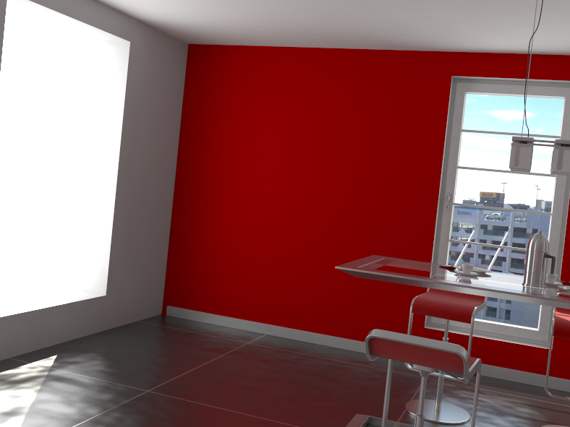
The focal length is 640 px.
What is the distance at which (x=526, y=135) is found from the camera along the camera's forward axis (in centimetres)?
512

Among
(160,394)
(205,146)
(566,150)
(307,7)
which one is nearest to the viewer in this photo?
(566,150)

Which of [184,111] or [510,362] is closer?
[510,362]

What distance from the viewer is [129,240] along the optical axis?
5610 mm

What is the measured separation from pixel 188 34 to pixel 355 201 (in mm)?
2093

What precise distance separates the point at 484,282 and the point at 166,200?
143 inches

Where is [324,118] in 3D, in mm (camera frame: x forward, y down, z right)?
(5622, -841, 348)

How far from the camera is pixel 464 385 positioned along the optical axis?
4.82 metres

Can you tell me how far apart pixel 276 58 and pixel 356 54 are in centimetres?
75

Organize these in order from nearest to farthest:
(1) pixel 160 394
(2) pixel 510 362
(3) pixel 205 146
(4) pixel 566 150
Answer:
(4) pixel 566 150 < (1) pixel 160 394 < (2) pixel 510 362 < (3) pixel 205 146

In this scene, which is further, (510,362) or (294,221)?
(294,221)

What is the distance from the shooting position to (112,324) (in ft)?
18.1

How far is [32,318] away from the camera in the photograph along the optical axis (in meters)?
4.62

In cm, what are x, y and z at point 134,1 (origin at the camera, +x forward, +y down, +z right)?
(476, -157, -111)

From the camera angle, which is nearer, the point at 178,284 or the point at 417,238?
the point at 417,238

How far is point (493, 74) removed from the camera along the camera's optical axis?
510cm

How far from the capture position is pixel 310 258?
18.6ft

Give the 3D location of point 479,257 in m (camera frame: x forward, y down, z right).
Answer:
(5.27, 0.37, 1.61)

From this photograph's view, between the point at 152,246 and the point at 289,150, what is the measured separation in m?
1.54

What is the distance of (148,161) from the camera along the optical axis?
5731 mm

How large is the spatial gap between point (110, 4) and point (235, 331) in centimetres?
294

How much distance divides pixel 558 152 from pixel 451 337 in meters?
2.57

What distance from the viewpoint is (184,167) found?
242 inches
